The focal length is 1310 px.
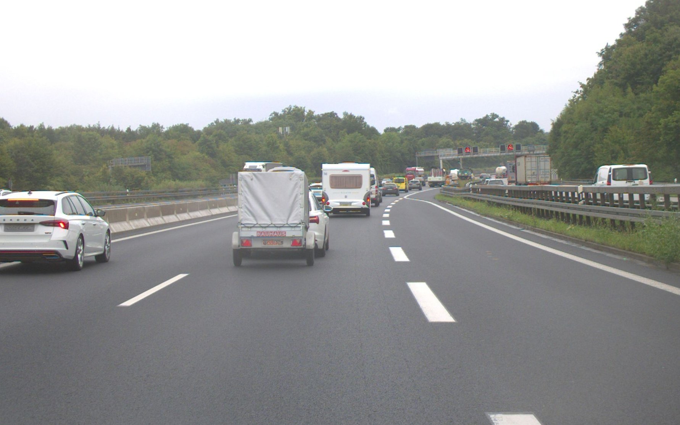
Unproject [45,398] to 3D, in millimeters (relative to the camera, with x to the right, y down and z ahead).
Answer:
(-2125, 1330, 9435)

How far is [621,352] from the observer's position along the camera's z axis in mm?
12038

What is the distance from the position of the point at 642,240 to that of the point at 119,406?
20816 mm

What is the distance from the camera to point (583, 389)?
384 inches

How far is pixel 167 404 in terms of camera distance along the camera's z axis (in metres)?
9.17

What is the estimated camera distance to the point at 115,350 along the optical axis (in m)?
11.9

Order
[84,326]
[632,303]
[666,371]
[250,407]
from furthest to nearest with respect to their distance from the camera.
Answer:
1. [632,303]
2. [84,326]
3. [666,371]
4. [250,407]

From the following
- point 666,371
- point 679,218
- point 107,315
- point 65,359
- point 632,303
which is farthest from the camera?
point 679,218

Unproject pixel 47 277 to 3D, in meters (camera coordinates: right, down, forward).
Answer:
(-4.98, 1.09, 22.27)

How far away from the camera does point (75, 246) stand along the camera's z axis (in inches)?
894

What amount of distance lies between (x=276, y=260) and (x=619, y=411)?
15.2m

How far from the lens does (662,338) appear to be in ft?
43.2

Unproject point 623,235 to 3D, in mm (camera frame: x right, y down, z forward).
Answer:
(6712, 554, 30936)

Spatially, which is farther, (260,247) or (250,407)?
(260,247)

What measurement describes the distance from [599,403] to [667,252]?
636 inches

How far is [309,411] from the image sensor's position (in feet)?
29.4

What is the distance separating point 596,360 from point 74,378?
177 inches

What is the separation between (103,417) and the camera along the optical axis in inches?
345

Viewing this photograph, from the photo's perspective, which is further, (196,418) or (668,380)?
(668,380)

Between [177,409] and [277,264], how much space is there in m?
14.8

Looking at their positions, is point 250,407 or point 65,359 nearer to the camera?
point 250,407

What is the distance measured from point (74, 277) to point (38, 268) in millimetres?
636

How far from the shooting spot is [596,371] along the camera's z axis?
35.8 ft
